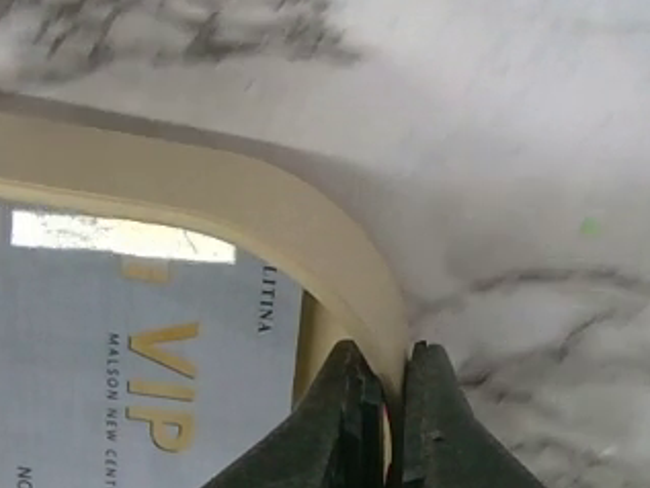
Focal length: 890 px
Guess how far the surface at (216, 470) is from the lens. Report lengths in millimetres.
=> 170
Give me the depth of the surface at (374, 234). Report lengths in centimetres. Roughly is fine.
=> 16
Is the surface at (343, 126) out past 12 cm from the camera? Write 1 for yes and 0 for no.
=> 1
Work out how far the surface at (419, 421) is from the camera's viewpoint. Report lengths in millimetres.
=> 104
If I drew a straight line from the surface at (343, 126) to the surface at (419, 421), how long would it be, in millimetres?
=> 68
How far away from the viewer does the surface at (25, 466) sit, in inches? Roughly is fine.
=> 7
